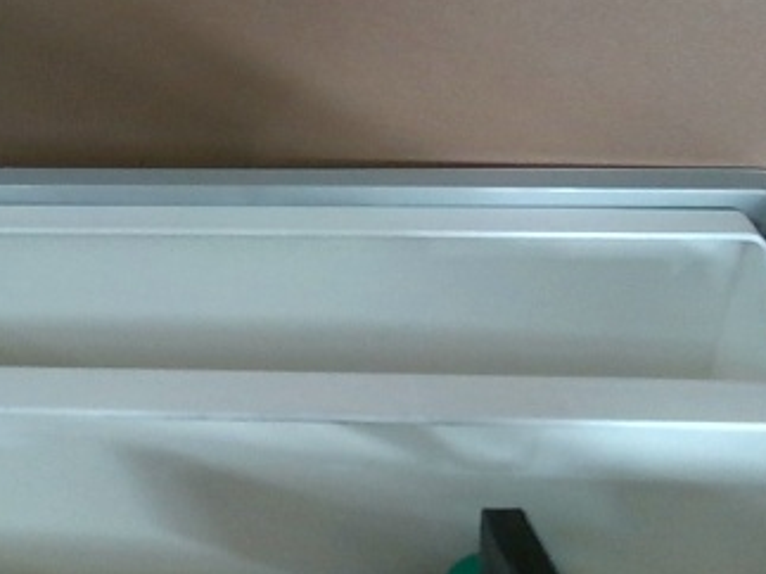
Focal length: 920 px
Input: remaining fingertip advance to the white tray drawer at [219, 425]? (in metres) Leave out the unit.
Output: 0.006
